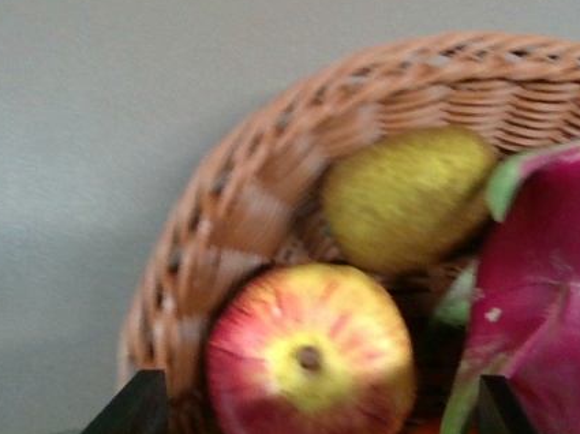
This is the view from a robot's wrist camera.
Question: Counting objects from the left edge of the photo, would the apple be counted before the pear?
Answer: yes

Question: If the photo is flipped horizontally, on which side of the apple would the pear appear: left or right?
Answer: left

